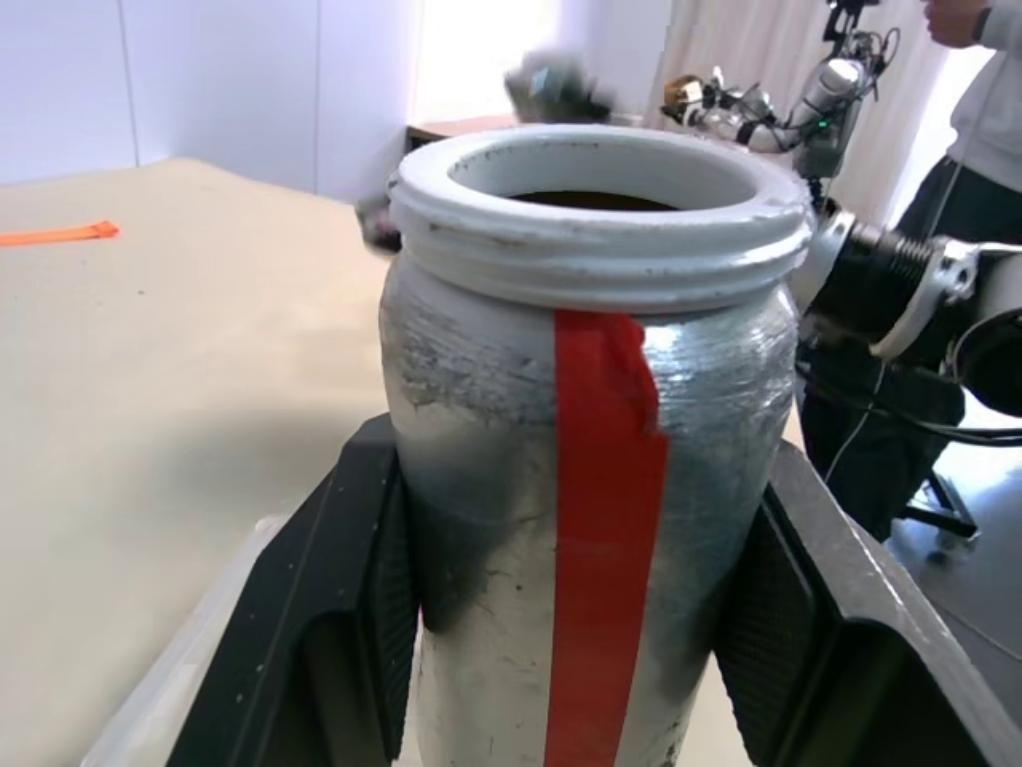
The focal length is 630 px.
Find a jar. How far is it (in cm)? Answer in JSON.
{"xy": [591, 480], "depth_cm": 5.8}
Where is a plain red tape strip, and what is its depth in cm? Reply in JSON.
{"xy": [604, 529], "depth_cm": 6.0}
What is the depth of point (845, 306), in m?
0.315
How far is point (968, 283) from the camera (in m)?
0.293
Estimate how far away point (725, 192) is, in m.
0.070
